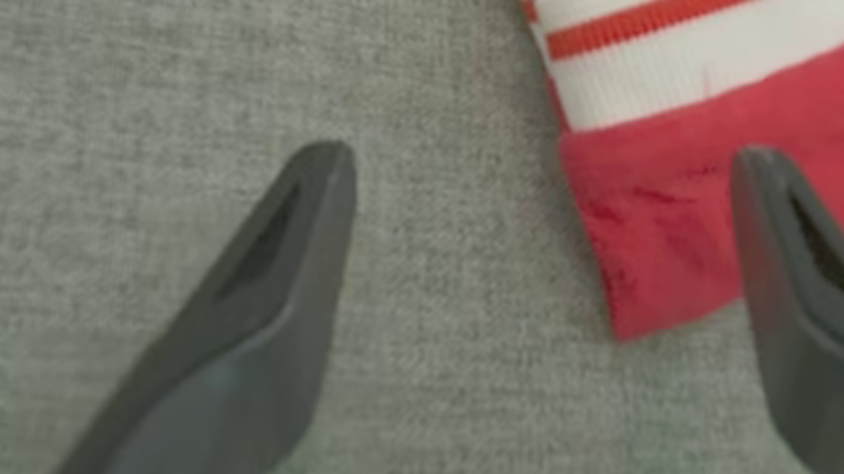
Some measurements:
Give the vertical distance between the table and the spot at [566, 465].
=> 0.0 centimeters.
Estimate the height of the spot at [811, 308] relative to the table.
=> 4.8 centimeters.
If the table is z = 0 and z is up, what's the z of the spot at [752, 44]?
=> 1.9 centimeters.
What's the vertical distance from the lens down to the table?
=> 11.7 centimeters.
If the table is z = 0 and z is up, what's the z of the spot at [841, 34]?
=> 2.0 centimeters.
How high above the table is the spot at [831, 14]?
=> 2.0 centimeters.
